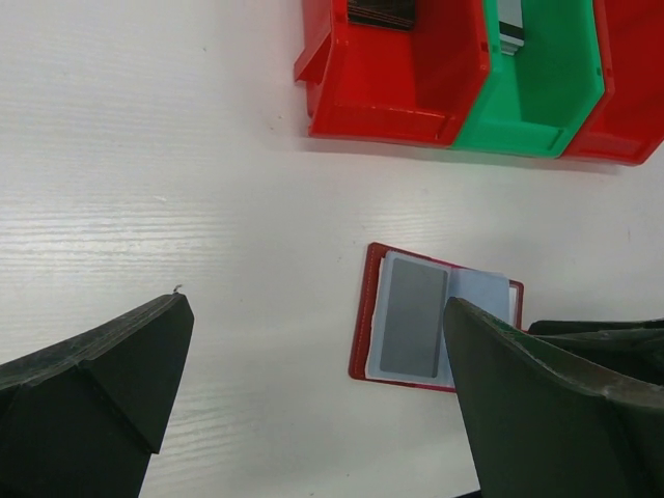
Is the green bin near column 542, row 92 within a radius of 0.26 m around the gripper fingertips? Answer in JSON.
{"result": false}
